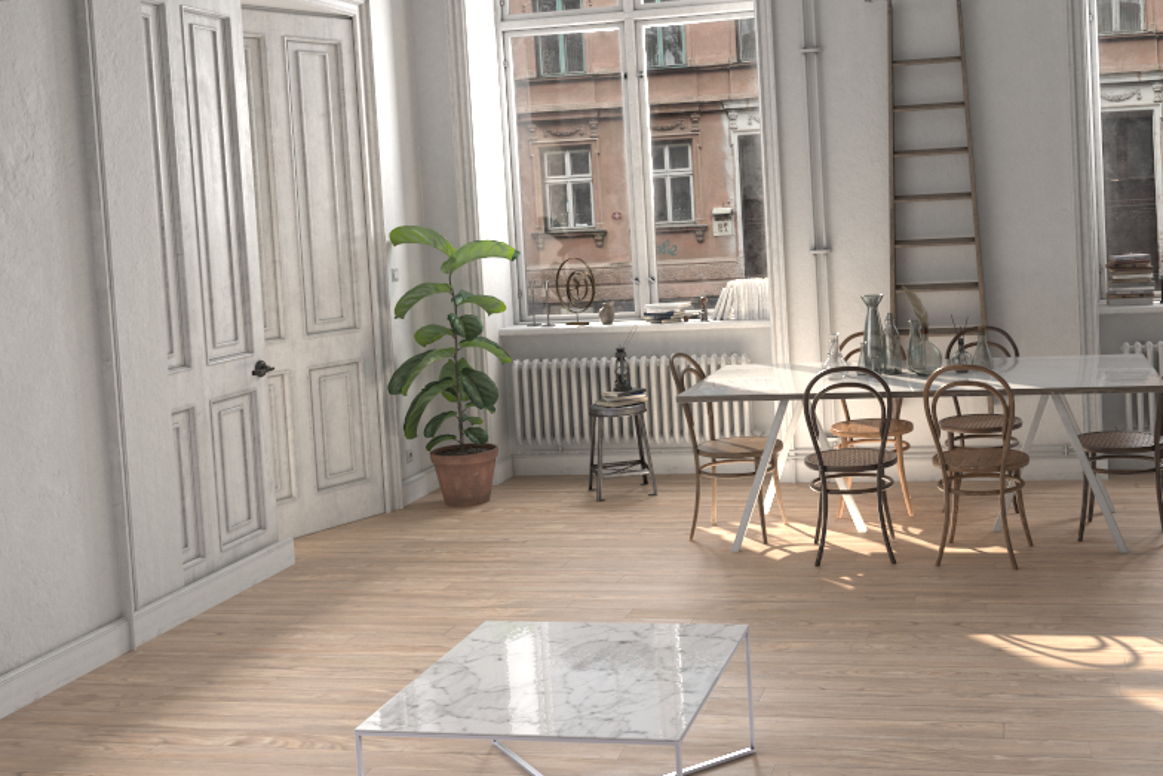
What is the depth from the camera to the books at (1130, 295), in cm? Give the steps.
Edge pixels: (1106, 294), (1154, 294)
True size across the view ~ 27.9 cm
Apparent size = 1154 - 1106 = 48 px
Focal length ~ 1320 px
Distance from the camera = focal length * true size / apparent size = 1320 * 27.9 / 48 = 767.2 cm
